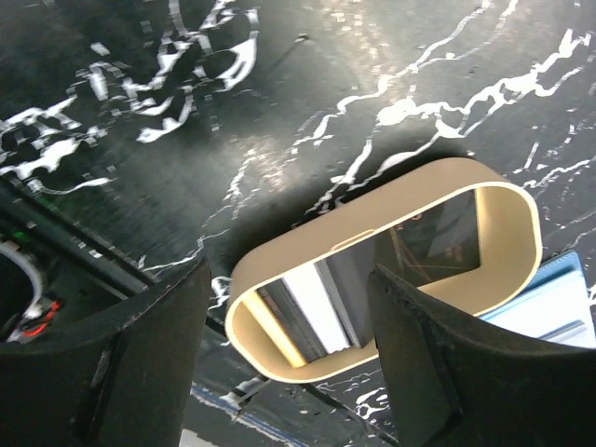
**how far left-right is the tan tray near (506, 209) relative to the hand**
Should be 5.1 in to the right.

**how far do the fingers have to go forward to get to the tan tray near (506, 209)**
Something like 2.6 in.

